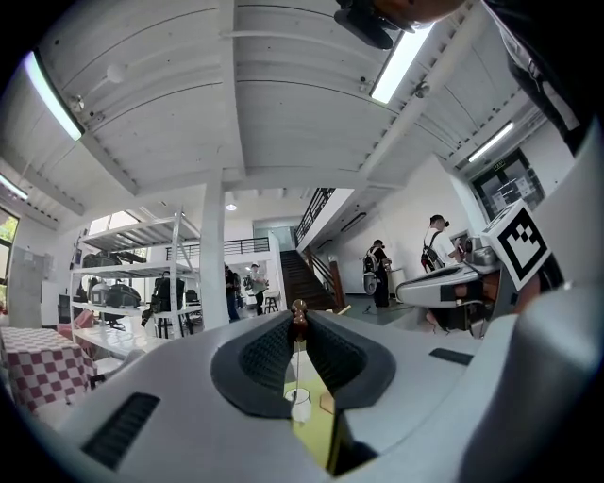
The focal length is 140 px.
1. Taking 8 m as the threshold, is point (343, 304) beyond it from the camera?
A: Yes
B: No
B: No
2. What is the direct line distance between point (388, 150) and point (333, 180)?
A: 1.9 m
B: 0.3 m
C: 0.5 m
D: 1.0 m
D: 1.0 m
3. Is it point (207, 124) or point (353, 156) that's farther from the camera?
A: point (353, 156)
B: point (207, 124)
A: point (353, 156)
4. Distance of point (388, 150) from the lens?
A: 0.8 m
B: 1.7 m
B: 1.7 m
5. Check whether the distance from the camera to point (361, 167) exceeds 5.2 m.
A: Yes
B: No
B: No
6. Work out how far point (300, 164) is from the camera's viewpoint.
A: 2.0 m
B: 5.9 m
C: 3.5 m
A: 2.0 m
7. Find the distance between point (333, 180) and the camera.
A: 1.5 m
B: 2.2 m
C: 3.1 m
B: 2.2 m
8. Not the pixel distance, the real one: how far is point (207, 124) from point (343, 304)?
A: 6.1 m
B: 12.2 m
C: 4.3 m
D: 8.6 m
C: 4.3 m
